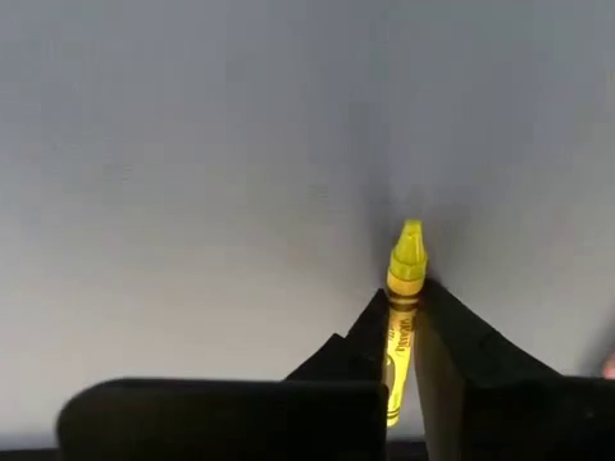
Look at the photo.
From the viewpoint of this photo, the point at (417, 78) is 66 millimetres away.
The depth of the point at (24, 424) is 177 millimetres.
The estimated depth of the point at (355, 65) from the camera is 66 millimetres.
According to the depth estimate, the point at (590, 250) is 88 millimetres from the camera.
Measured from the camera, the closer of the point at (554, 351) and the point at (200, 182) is the point at (200, 182).
